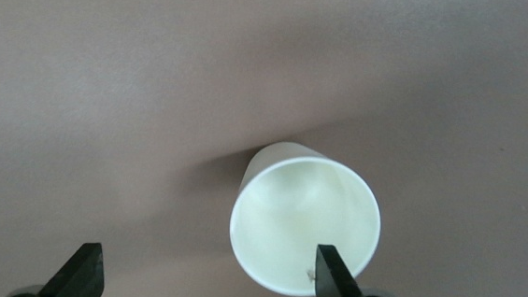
How much left-right adjustment before the fingers are lined up with the cup? Round it. Write numbers in words.
=> right: six centimetres
What's the along-axis gap between the gripper tips and the cup? Round it. Write numbers in words.
=> ten centimetres
